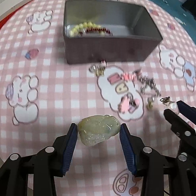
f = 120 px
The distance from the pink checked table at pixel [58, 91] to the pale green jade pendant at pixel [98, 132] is 9.7cm.
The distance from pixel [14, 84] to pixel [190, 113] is 26.9cm.
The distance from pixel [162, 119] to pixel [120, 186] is 13.1cm.
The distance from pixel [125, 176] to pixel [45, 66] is 21.5cm.
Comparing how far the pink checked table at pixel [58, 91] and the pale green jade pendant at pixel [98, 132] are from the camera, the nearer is the pale green jade pendant.
